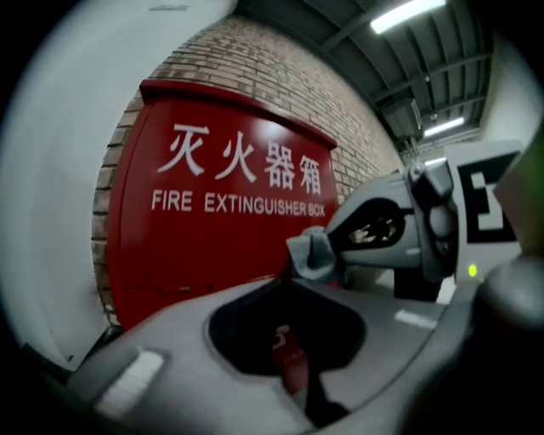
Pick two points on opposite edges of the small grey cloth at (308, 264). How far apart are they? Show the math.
Actual size ≈ 4.2 cm
Endpoints: (295, 272), (333, 252)
Size in the image = √((333 − 295)² + (272 − 252)²) = 43 px
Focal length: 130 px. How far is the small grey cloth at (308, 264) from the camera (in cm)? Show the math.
Depth = focal length × actual size ÷ size in the image = 130 × 4.2 ÷ 43 = 12.7 cm
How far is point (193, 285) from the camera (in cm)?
10.6
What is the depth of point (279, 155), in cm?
17.7
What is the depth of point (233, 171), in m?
0.140
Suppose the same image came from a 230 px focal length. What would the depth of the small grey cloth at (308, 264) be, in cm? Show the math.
Depth = focal length × actual size ÷ size in the image = 230 × 4.2 ÷ 43 = 22.5 cm
